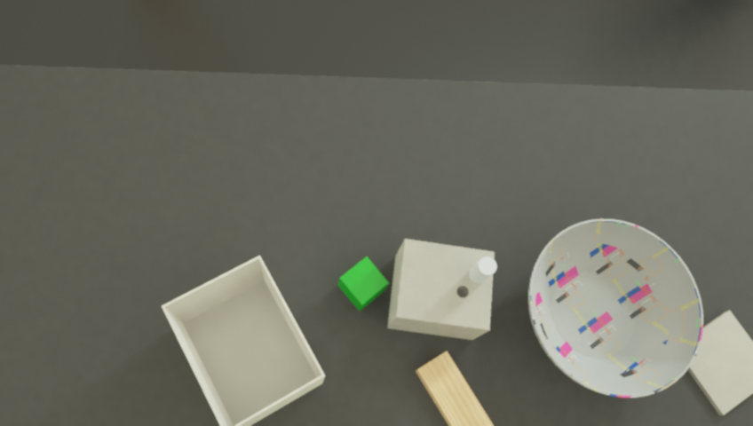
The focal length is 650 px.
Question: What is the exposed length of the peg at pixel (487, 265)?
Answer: 0.03 metres.

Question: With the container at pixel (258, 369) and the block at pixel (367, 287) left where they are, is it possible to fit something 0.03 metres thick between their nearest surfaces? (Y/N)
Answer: Y.

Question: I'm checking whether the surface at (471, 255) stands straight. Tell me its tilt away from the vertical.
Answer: 90°.

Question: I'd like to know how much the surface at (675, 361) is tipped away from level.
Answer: 63°.

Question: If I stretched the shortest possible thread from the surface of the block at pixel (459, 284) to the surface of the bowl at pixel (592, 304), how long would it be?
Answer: 0.04 metres.

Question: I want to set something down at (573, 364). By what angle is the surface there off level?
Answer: 46°.

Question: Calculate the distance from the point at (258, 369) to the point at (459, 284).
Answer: 0.21 metres.

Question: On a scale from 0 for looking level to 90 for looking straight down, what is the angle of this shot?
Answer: 70°.

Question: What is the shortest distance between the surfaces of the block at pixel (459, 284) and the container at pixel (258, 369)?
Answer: 0.08 metres.

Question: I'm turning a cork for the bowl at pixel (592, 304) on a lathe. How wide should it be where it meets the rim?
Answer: 0.17 metres.

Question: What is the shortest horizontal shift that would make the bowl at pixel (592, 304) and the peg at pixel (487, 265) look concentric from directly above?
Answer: 0.14 metres.

